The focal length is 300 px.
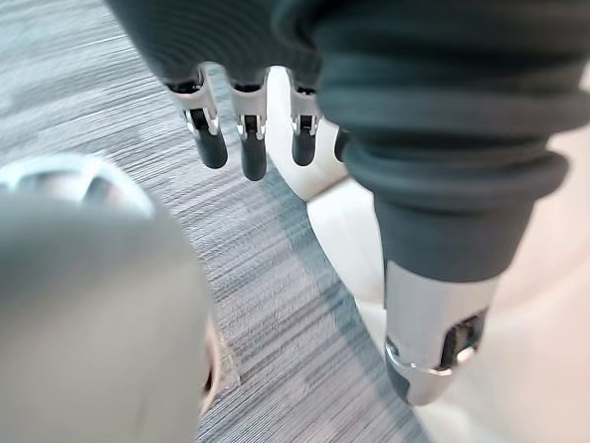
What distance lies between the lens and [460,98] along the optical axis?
0.047 m

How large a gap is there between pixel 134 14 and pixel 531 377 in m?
0.409

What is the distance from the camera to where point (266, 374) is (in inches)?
22.04

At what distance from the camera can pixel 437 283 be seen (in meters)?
0.063

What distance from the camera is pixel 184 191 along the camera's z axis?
56.9 centimetres

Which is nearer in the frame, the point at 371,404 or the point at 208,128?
the point at 208,128

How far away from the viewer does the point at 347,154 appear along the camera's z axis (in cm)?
6.6

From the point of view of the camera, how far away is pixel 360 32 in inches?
1.92

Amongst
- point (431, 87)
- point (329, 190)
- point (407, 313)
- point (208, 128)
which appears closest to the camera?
point (431, 87)

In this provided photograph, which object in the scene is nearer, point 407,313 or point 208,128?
point 407,313

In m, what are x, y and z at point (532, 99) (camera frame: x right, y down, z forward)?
(0.037, -0.019, 0.048)

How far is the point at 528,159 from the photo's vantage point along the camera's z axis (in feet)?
0.173

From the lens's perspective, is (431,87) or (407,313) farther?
(407,313)

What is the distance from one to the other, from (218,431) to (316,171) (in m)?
0.478

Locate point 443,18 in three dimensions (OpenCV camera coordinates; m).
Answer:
(0.020, -0.028, 0.042)

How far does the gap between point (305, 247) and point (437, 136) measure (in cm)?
58.5

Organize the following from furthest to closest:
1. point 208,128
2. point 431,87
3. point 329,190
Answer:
point 329,190 → point 208,128 → point 431,87

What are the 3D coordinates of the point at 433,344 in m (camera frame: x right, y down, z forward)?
(0.034, 0.030, 0.073)

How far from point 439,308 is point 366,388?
0.649m

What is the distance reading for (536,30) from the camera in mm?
40

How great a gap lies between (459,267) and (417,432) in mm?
763

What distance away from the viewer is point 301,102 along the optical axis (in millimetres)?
147

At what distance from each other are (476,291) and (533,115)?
0.115 ft
